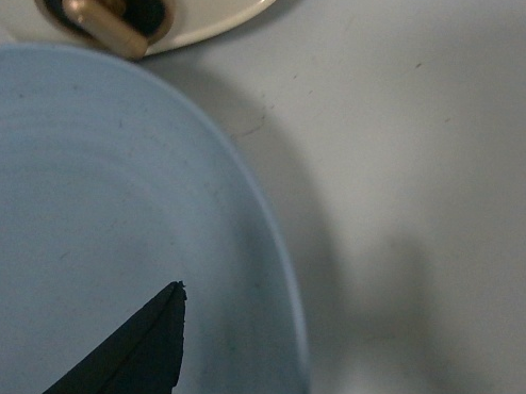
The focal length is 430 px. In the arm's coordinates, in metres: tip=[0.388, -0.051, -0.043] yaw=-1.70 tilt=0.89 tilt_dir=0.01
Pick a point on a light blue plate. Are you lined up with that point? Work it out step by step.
Light blue plate: pixel (108, 194)
Spot straight below the gripper: (348, 299)
Error right in the picture ~ -0.083 m
Error up in the picture ~ 0.036 m
Picture right, in the arm's axes = (cos(yaw), sin(yaw)) = (cos(-1.70), sin(-1.70)) = (-0.129, -0.992)
Picture up, in the arm's axes = (-sin(yaw), cos(yaw)) = (0.992, -0.129)
Move = error right * picture right + error up * picture up = -0.083 * (-0.129, -0.992) + 0.036 * (0.992, -0.129) = (0.046, 0.078) m
Target = tip + move = (0.388, -0.051) + (0.046, 0.078) = (0.434, 0.027) m
Length of the move = sqrt(0.046**2 + 0.078**2) = 0.091 m
Lined up (within 0.02 m)? 0.091 >= 0.02, so no
